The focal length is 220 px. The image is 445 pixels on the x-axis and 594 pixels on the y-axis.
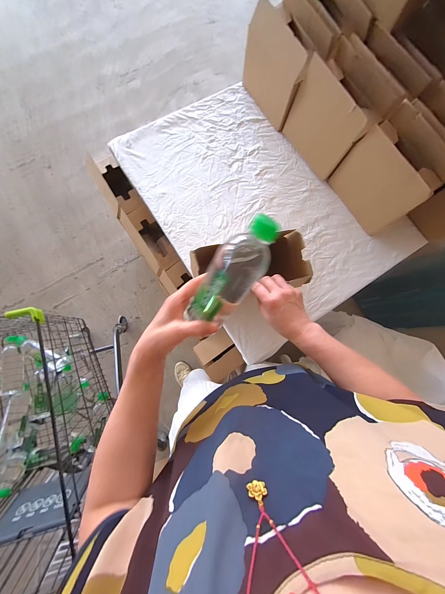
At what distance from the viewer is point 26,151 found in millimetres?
1434

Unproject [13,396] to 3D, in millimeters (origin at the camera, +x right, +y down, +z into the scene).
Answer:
(-742, 351, 793)

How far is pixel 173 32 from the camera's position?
168.0 cm

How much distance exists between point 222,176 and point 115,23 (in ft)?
6.733

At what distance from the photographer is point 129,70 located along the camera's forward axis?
161.0 cm

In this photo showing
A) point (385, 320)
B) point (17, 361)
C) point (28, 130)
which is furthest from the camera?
point (28, 130)

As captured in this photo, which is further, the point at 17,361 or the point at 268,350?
the point at 17,361

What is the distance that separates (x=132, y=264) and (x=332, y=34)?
1.251m

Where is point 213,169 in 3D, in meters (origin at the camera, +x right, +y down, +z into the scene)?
(-0.031, -0.422, 0.739)

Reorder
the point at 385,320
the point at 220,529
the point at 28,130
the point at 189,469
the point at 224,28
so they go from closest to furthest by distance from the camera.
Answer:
1. the point at 220,529
2. the point at 189,469
3. the point at 385,320
4. the point at 28,130
5. the point at 224,28

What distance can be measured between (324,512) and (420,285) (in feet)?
4.493

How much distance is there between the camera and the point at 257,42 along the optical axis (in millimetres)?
655

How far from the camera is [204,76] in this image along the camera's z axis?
165.5cm

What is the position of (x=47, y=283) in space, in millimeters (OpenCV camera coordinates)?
(-1043, -81, 1335)

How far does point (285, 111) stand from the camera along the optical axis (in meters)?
0.713

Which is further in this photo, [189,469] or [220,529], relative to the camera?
[189,469]

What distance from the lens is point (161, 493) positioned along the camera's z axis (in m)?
0.278

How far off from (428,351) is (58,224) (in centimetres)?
195.8

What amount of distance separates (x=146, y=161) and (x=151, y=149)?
0.045m

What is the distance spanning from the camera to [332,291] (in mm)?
693

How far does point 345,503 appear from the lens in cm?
16.7

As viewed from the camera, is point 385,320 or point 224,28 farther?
point 224,28

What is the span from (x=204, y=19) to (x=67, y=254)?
205.7 centimetres
